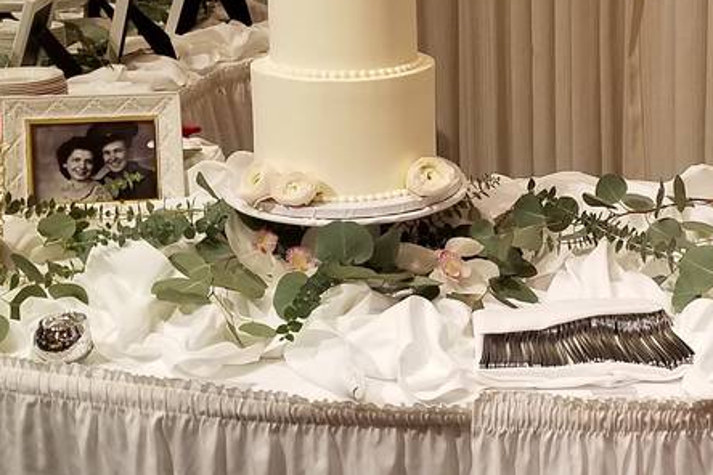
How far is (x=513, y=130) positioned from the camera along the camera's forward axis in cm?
424

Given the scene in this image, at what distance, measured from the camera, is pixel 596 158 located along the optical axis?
401cm

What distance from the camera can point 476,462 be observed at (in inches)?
59.5

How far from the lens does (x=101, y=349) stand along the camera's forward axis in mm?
1659

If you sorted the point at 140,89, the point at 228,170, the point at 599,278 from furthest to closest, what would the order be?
the point at 140,89 > the point at 228,170 > the point at 599,278

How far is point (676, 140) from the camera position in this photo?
11.9ft

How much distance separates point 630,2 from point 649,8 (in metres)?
0.06

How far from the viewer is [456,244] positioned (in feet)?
5.82

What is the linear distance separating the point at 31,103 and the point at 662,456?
3.88 feet

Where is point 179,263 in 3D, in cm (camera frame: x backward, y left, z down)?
(-176, 24, 3)

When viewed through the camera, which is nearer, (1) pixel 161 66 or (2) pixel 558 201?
(2) pixel 558 201

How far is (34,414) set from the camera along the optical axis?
1.66 m

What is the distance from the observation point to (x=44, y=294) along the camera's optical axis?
70.5 inches

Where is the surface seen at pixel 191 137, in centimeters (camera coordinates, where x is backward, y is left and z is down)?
(-254, 33, -20)

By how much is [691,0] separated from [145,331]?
2313mm

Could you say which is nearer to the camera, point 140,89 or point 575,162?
point 140,89

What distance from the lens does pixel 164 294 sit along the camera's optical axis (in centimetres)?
171

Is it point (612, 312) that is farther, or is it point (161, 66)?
point (161, 66)

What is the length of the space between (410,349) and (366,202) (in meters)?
0.26

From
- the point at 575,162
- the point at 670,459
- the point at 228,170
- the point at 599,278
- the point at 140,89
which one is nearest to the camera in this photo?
the point at 670,459

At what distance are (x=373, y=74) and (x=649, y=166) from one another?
2288 mm

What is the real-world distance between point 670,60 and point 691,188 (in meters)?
1.63

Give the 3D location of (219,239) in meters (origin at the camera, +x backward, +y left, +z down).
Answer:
(-1.85, 0.20, 0.00)
